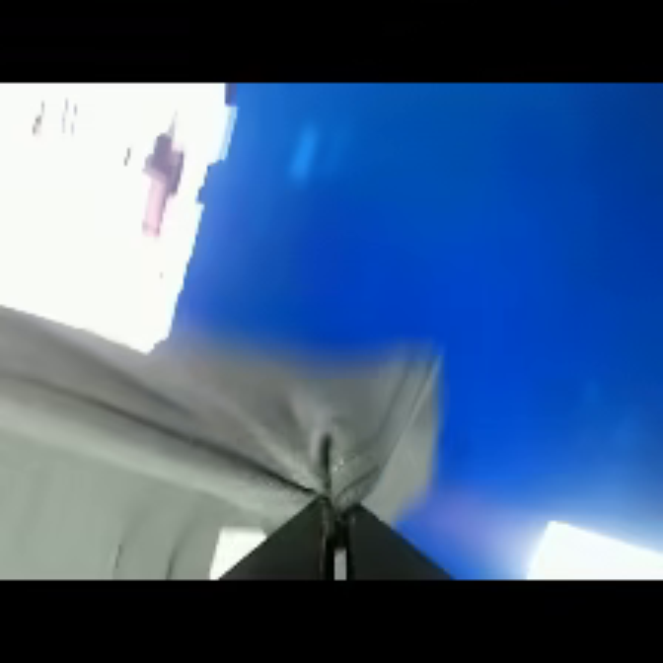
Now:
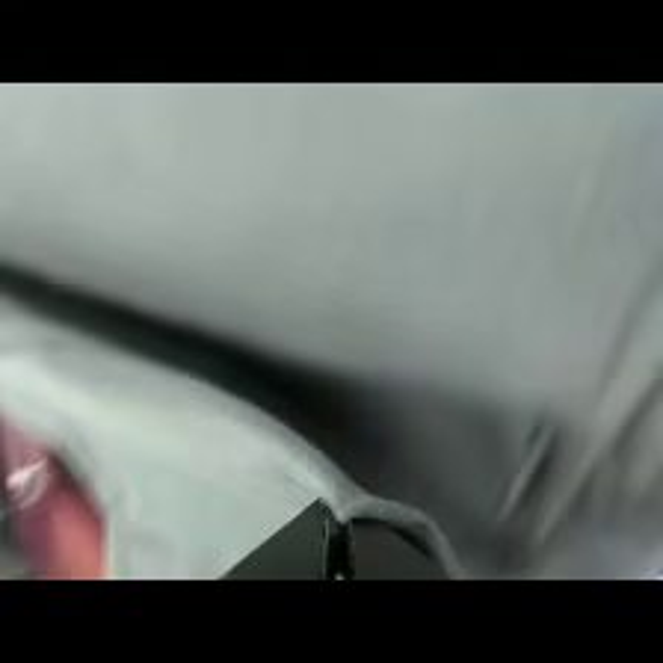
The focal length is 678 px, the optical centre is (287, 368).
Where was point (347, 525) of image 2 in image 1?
on the gripper
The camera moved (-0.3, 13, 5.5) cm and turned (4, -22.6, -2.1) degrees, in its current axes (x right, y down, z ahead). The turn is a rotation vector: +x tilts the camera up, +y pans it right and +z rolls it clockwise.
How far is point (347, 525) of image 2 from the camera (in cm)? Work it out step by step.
In image 1: it moves with the camera, so can't triangulate
Depth ≈ 16.9 cm
